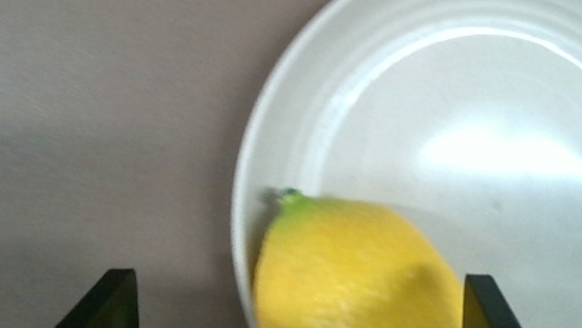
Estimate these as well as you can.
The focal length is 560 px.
**Question:** Left or right: where is the lemon seen at (355, 298) relative to the jaws?
A. left
B. right
**Answer:** B.

**Question:** From the hand camera, give the lemon seen at (355, 298)'s vertical offset from the gripper centerline.
**Answer:** Up: 6 mm

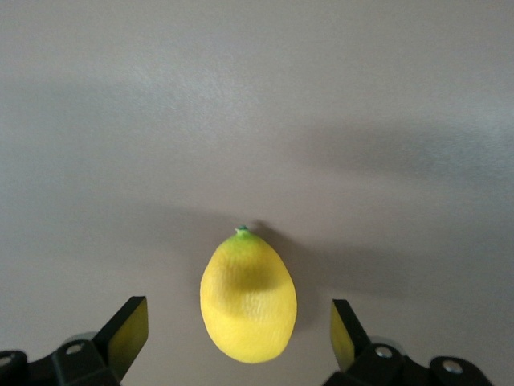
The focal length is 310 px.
**Question:** From the hand camera, give the lemon seen at (246, 289)'s vertical offset from the gripper centerline.
**Answer:** Up: 5 mm

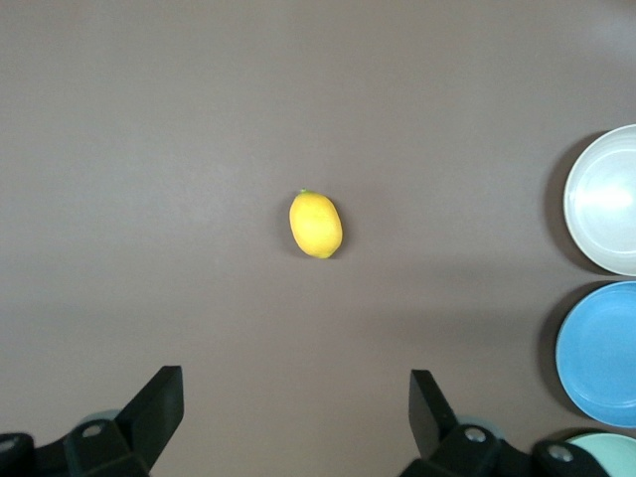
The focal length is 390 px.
**Question:** From the hand camera, give the lemon seen at (314, 221)'s vertical offset from the gripper centerline.
A. down: 61 mm
B. up: 61 mm
**Answer:** B.

